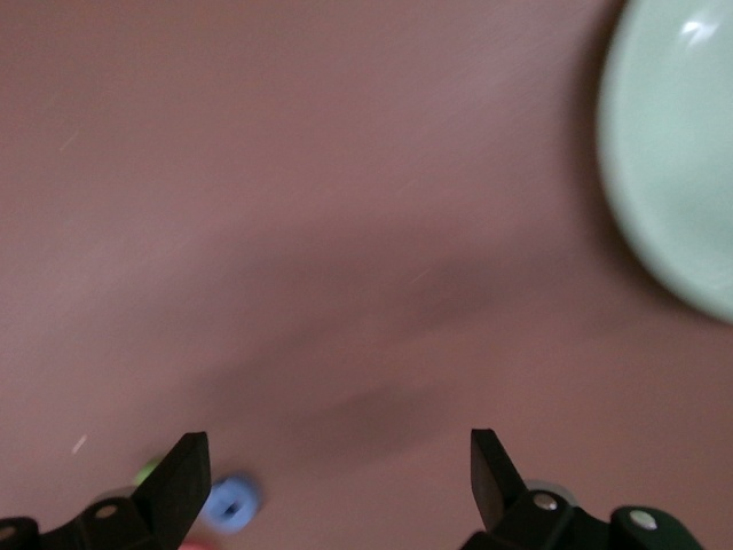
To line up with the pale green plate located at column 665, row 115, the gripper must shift right.
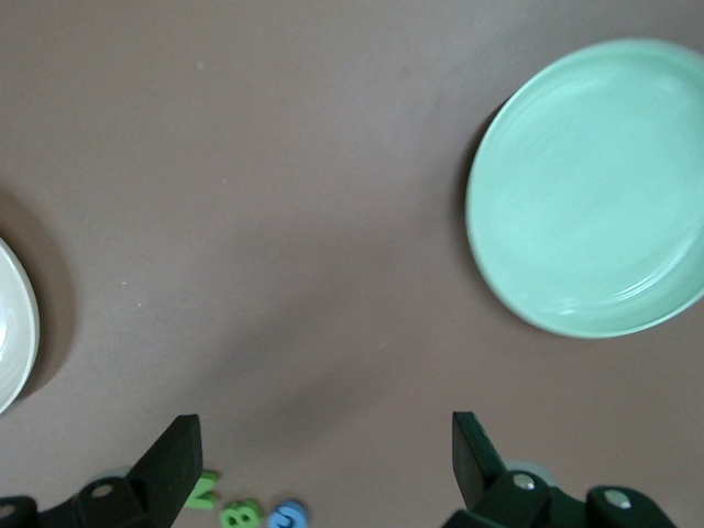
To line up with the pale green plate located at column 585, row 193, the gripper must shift right.
